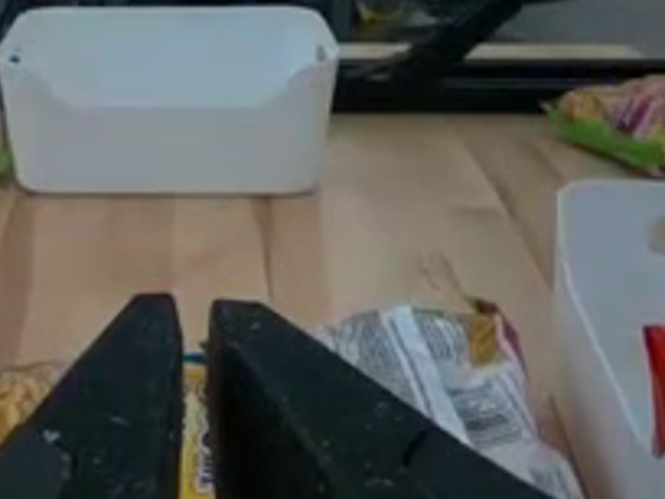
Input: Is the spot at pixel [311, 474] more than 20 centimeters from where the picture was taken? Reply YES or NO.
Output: NO
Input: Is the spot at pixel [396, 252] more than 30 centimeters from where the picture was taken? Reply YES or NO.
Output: YES
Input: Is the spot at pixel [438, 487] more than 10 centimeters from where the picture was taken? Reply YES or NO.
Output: NO
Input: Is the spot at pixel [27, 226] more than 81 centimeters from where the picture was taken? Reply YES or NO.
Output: NO
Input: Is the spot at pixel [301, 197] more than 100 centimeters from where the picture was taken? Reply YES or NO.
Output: NO
